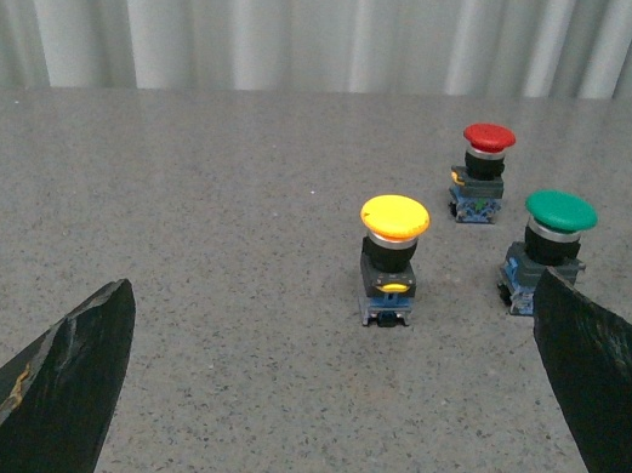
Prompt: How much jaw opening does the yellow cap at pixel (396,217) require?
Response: Close to 3.7 cm.

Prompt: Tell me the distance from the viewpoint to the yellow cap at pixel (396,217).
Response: Around 27.4 cm.

